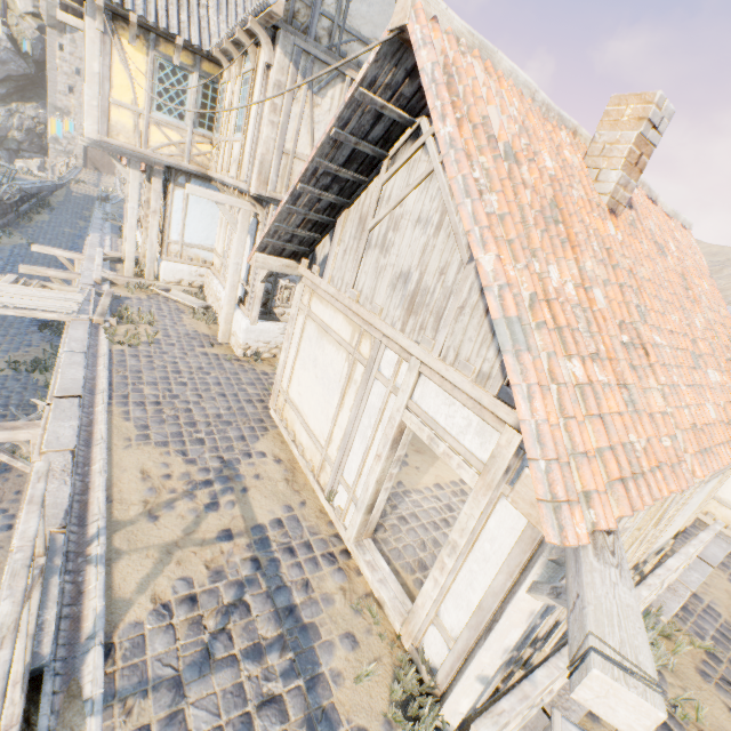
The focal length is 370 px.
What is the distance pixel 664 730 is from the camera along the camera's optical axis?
13.7 feet

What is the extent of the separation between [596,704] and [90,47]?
46.4 ft

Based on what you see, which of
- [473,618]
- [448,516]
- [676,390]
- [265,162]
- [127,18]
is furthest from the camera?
[127,18]

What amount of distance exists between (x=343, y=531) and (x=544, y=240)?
4479mm

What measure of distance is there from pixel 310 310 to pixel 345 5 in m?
6.54

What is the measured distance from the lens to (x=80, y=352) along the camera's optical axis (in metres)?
7.39

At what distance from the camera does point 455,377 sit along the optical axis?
11.7ft

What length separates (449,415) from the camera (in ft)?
12.5

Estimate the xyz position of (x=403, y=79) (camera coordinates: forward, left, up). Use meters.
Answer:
(3.71, -0.39, 2.90)

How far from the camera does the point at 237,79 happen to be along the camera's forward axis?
9156 mm

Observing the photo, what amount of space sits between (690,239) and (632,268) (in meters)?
4.68

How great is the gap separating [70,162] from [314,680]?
48186 millimetres

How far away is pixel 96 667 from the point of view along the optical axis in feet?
10.4

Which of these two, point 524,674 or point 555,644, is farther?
point 555,644

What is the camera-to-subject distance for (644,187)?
600 centimetres

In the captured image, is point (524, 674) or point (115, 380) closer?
point (524, 674)

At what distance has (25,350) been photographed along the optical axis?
12.8m

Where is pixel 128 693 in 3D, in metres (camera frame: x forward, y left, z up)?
(3.13, 2.03, -2.81)

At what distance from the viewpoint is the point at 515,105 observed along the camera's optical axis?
3758mm

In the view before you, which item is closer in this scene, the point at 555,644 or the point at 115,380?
the point at 555,644

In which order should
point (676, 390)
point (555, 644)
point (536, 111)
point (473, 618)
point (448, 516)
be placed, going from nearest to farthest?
point (473, 618) < point (676, 390) < point (536, 111) < point (555, 644) < point (448, 516)

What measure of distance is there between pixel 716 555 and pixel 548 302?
29.5 feet

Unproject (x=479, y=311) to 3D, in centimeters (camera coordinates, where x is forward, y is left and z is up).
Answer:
(337, -105, 50)
